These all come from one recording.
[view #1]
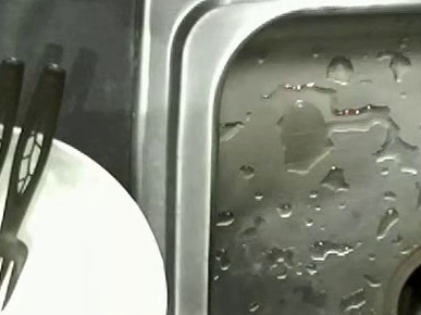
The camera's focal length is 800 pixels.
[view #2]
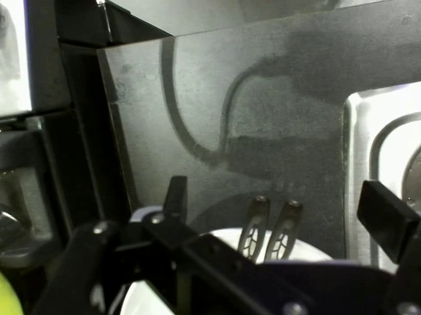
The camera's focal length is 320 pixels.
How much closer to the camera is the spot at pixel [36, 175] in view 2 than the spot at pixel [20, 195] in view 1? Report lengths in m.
0.162 m.

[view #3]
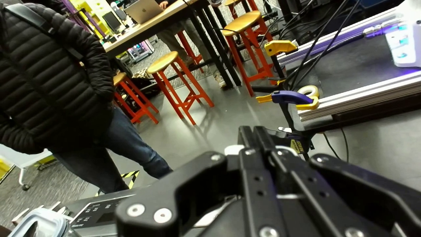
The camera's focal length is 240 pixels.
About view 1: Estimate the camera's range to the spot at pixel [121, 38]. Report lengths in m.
About 0.412 m.

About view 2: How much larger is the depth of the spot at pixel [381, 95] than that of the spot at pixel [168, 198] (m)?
About 0.096 m.

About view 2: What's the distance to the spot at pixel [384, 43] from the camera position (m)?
About 0.225 m.

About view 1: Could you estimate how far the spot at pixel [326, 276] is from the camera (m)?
About 0.611 m.

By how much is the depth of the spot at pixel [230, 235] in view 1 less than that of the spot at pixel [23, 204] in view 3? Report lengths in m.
2.356 m.

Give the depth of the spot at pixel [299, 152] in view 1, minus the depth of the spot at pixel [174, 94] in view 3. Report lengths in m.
-1.817 m.

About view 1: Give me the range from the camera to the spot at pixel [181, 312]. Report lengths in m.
About 0.442 m.

